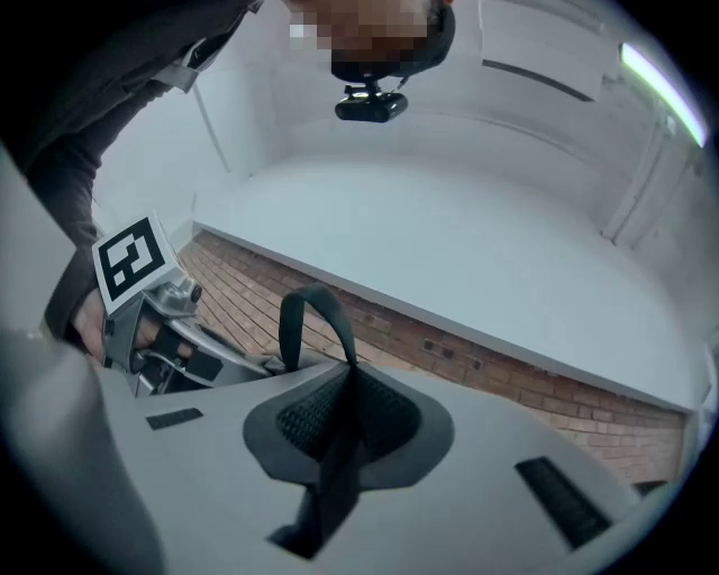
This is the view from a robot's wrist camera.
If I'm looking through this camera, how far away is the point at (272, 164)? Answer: 180.8 cm
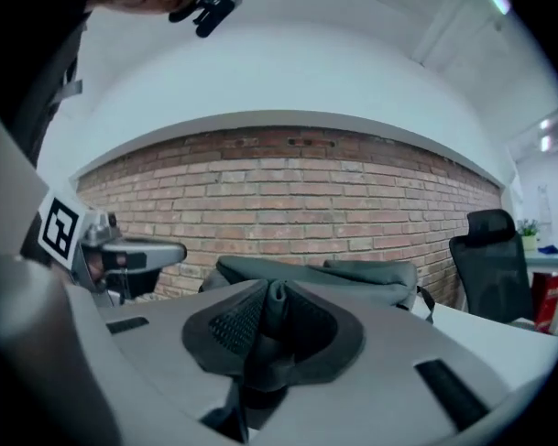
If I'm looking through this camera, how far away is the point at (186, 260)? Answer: 55.0 cm
